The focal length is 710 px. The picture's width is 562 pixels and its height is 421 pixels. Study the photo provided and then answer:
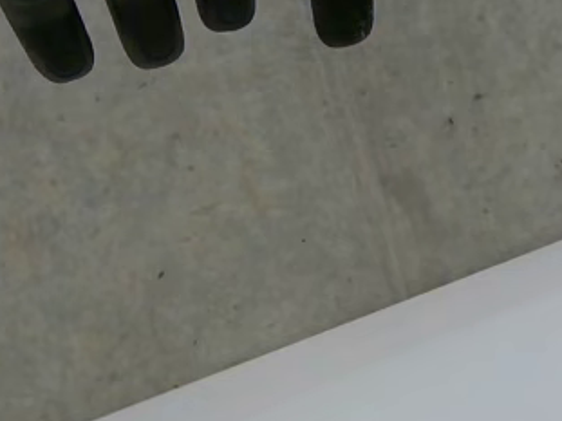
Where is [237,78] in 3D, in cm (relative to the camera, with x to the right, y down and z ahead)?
(-3.8, -11.8, 65.1)

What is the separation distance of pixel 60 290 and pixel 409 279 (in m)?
0.317

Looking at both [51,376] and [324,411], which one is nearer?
[324,411]

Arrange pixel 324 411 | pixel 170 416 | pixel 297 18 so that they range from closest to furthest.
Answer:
pixel 324 411, pixel 170 416, pixel 297 18

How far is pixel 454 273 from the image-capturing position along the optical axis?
69.2 cm

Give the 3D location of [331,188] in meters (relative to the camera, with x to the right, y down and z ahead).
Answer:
(0.048, -0.020, 0.668)

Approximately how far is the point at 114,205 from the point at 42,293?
9.5 cm

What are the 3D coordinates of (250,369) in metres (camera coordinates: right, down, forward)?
(-0.026, 0.139, 0.619)

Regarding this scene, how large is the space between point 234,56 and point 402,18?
16.8 centimetres

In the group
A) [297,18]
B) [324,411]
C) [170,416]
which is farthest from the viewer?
[297,18]

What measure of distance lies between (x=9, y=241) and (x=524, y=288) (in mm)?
437

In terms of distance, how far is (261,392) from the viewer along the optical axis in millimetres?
543

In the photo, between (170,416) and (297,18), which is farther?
(297,18)

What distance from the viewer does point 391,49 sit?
68.1cm

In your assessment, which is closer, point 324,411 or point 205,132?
point 324,411

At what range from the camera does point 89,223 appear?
623 mm

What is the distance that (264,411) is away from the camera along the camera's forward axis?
50.3 centimetres

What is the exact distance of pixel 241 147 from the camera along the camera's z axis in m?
0.651

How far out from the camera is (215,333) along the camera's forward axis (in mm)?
644

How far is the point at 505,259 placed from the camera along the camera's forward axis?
705 mm

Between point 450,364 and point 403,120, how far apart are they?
282 mm

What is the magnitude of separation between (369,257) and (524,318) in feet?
0.614

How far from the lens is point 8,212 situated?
2.004ft
